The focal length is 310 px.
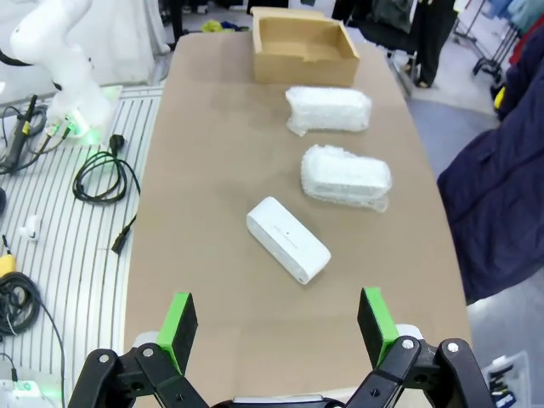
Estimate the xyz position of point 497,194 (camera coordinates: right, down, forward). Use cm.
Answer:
(48.1, -3.5, 53.9)

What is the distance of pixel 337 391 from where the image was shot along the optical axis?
1.323ft

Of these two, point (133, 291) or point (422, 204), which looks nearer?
point (133, 291)

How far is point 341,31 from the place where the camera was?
2.314 feet

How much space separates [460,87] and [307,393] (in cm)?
290.0

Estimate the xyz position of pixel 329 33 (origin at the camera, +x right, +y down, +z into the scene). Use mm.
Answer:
(158, -491, 754)

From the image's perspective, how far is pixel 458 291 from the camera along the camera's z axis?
0.50 meters

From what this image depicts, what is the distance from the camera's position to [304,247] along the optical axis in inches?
17.25

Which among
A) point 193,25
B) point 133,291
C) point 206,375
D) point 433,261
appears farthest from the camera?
point 193,25

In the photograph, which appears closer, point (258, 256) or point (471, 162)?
point (258, 256)

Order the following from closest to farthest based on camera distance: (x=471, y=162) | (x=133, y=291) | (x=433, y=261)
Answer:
(x=133, y=291)
(x=433, y=261)
(x=471, y=162)

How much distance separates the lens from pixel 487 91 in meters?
2.40

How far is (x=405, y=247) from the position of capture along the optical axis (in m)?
0.53

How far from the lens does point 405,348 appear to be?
9.0cm

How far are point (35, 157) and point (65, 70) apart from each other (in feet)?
0.84

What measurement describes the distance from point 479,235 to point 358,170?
359mm

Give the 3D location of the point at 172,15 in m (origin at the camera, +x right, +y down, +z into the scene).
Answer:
(-0.689, -1.354, 1.782)

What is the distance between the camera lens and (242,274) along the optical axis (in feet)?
1.59

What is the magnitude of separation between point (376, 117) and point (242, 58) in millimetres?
371

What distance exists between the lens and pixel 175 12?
1.76 meters

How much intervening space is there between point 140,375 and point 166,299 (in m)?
0.40

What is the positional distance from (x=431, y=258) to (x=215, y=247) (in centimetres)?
39.3

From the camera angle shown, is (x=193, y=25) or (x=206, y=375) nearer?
(x=206, y=375)
